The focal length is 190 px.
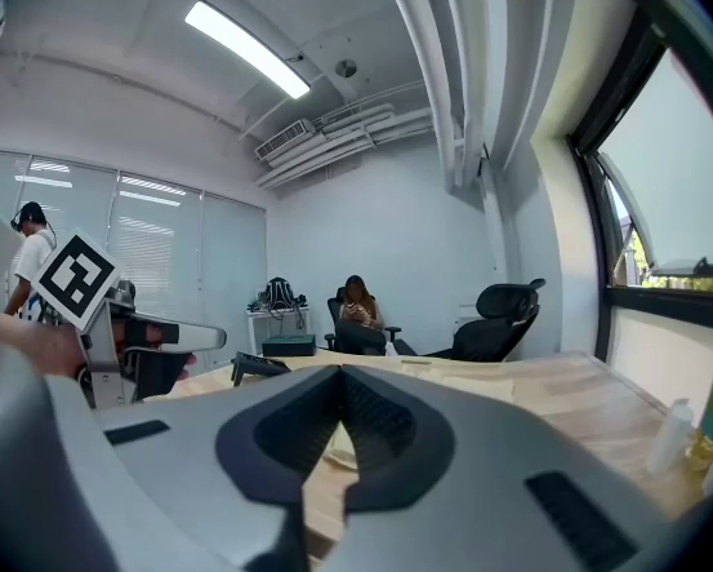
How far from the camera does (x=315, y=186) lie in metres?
2.570

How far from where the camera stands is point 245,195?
2403mm

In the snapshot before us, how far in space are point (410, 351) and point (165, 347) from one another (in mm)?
1124

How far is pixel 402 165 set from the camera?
204.5 cm

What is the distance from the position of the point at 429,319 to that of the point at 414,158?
1844mm

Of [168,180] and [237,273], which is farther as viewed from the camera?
[237,273]

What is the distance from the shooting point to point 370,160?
7.254ft

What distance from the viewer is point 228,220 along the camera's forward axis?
2212 millimetres

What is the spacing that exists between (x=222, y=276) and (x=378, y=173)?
2.361 m

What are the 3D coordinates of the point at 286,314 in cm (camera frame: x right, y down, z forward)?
(-83.8, 35.3, 225.2)

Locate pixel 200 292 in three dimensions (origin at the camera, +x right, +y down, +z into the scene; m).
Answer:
(-1.807, 0.108, 1.863)

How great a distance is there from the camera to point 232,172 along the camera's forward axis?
2176mm

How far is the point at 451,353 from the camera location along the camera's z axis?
75.4 cm

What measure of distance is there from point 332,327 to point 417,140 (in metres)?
2.560

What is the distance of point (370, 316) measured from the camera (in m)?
1.811

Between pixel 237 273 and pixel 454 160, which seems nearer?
pixel 454 160

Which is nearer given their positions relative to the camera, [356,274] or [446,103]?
[446,103]

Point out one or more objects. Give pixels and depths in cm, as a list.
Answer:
- pants [476, 376]: 55.2 cm
